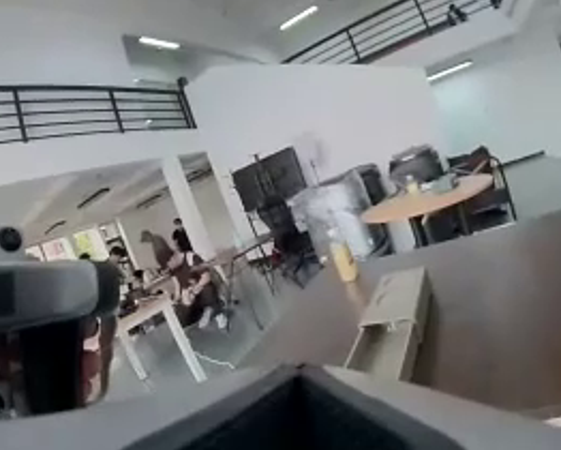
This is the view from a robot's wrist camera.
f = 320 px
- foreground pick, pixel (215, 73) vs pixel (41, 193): pixel (41, 193)
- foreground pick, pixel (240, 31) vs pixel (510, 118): pixel (510, 118)
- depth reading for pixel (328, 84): 434 centimetres
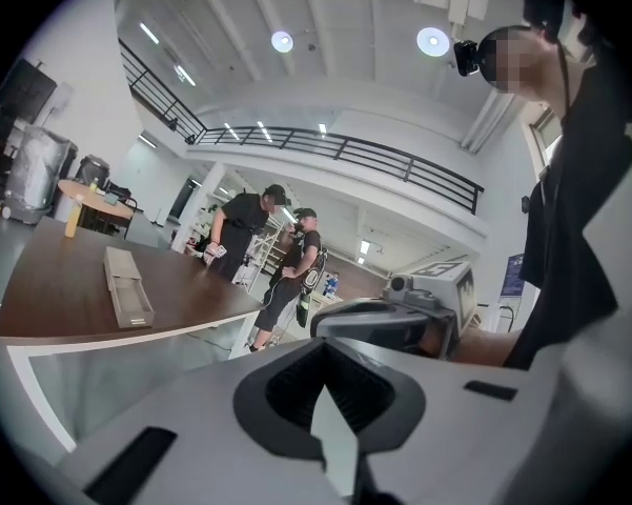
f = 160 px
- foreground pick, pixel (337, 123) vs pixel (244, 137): pixel (337, 123)
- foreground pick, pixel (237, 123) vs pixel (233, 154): pixel (233, 154)
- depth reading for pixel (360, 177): 216 centimetres
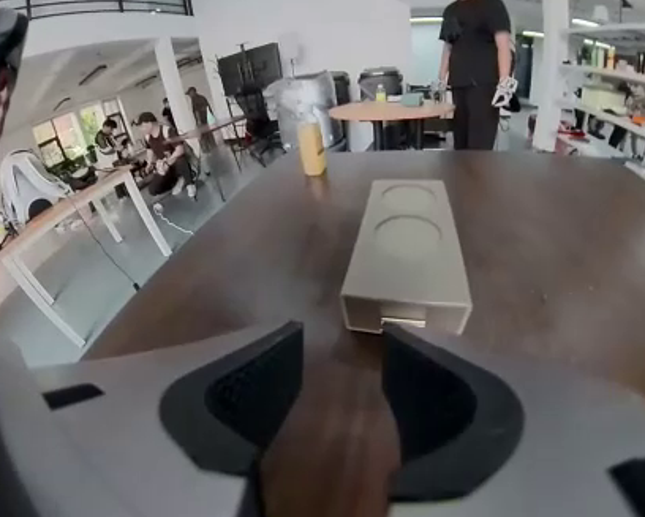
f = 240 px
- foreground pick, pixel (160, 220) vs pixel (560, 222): pixel (560, 222)
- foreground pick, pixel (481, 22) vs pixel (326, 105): pixel (481, 22)
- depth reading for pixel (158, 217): 234 centimetres
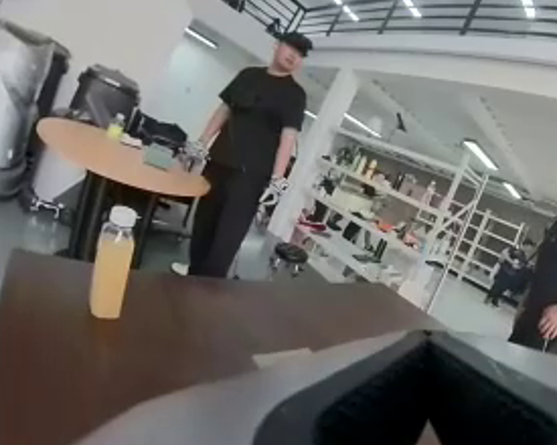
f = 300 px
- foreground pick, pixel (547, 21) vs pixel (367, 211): pixel (547, 21)
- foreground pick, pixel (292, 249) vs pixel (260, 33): pixel (292, 249)
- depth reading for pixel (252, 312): 77 centimetres
